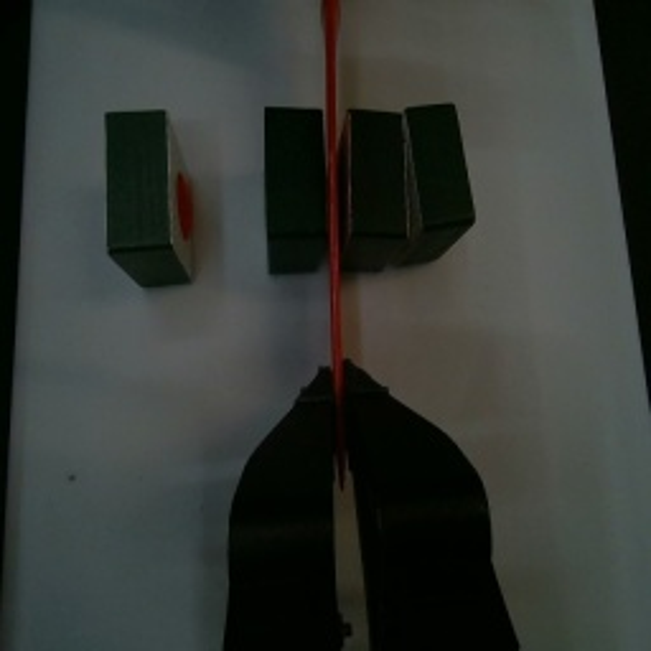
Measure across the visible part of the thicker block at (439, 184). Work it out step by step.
Physical size ~ 2.0 cm
Endpoints: (408, 183), (469, 185)
Apparent size = sqrt((469 - 408)**2 + (185 - 183)**2) = 61 px
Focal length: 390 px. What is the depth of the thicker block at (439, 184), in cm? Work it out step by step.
Depth = focal length * physical size / apparent size = 390 * 2.0 / 61 = 12.8 cm
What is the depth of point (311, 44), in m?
0.17
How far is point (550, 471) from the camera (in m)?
0.16
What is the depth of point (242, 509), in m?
0.07
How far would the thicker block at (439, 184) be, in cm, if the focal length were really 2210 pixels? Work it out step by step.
Depth = focal length * physical size / apparent size = 2210 * 2.0 / 61 = 72.5 cm
